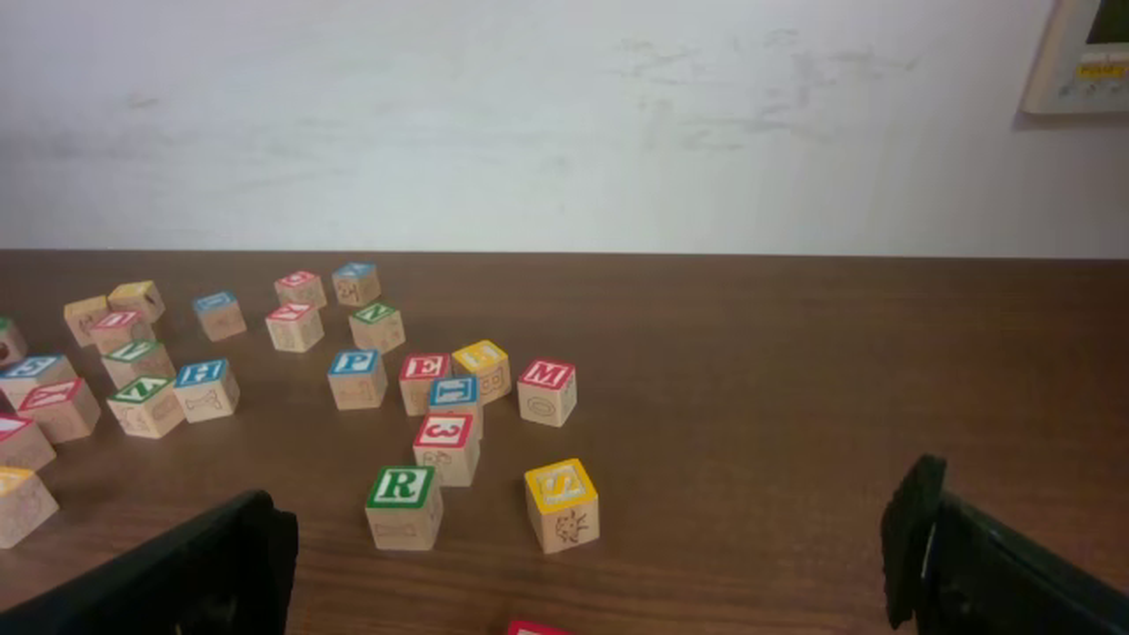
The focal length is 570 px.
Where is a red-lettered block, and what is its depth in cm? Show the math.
Location: (60, 404)
Edges: (54, 385), (66, 440)
Span in the image = sqrt((66 - 54)^2 + (440 - 385)^2) = 56 px
Actual span: about 3.9 cm
Depth = focal length * actual span / span in the image = 570 * 3.9 / 56 = 39.7 cm
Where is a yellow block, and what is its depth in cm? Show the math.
Location: (561, 487)
Edges: (533, 494), (587, 478)
Span in the image = sqrt((587 - 533)^2 + (494 - 478)^2) = 56 px
Actual span: about 2.9 cm
Depth = focal length * actual span / span in the image = 570 * 2.9 / 56 = 29.5 cm
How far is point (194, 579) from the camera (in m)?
0.070
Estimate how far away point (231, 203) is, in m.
0.665
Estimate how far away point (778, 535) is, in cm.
29.7
